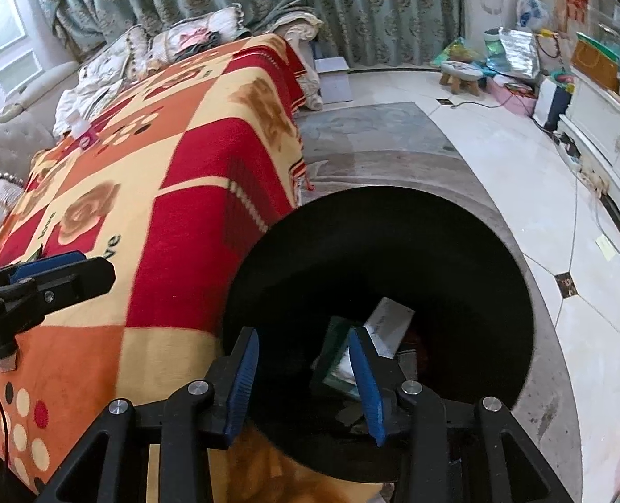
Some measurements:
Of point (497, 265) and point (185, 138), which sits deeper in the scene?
point (185, 138)
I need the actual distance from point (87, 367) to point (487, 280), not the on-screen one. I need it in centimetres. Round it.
approx. 30 centimetres
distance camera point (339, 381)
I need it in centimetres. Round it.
approx. 26 centimetres
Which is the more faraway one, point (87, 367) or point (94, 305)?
point (94, 305)
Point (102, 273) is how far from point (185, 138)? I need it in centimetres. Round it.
approx. 25 centimetres
